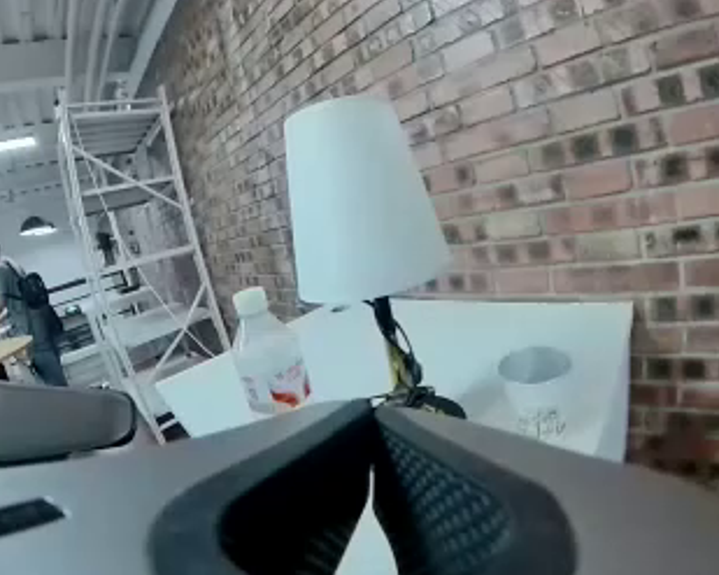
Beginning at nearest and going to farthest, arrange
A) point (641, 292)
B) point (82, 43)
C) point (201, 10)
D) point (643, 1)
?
point (643, 1)
point (641, 292)
point (201, 10)
point (82, 43)

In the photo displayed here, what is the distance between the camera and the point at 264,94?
1.087 meters

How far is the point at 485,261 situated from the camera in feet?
2.411

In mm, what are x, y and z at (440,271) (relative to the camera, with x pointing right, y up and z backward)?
(73, 14, -309)

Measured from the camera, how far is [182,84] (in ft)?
5.161

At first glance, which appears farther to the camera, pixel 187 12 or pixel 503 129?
pixel 187 12

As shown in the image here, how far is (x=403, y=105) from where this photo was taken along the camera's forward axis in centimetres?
72.8

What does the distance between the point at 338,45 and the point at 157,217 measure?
7.705 ft

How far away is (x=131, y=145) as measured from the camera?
2.151m

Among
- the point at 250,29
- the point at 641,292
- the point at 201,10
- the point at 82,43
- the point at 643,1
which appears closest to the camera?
the point at 643,1

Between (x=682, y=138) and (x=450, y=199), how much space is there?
462 mm

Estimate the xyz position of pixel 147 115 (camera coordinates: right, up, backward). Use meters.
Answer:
(-1.296, 1.000, -1.762)

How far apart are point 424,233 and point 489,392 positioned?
28.0cm

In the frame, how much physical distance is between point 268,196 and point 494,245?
883mm

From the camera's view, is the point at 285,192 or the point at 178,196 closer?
the point at 285,192

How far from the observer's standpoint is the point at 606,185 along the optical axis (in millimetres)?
505

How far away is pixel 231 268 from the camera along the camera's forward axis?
1753 millimetres

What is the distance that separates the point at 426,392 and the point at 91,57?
10.316 feet

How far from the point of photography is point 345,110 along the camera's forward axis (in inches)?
10.78

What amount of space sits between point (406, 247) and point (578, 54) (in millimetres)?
504

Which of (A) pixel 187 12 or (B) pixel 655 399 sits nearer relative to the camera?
(B) pixel 655 399

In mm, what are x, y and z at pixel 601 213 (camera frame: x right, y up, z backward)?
(424, 118, -529)

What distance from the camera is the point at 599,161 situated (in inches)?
19.64
